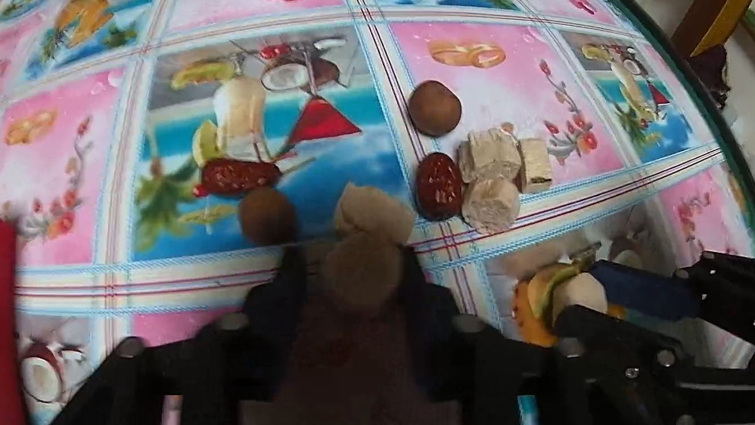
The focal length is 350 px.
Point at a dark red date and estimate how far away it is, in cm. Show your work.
Pixel: (437, 180)
Endpoints: (439, 152), (439, 220)
Apparent size = 220 − 152 = 68 px
Real size ≈ 2.7 cm
Distance = focal length × real size / apparent size = 350 × 2.7 / 68 = 13.9 cm
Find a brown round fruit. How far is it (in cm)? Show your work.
Pixel: (434, 109)
Endpoints: (414, 90), (453, 129)
Apparent size = √((453 − 414)² + (129 − 90)²) = 55 px
Real size ≈ 2.4 cm
Distance = focal length × real size / apparent size = 350 × 2.4 / 55 = 15.3 cm
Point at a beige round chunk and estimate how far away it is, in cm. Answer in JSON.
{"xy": [362, 272], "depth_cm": 10.1}
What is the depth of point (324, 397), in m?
0.099
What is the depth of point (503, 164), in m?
0.128
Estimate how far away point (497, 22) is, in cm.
21.1
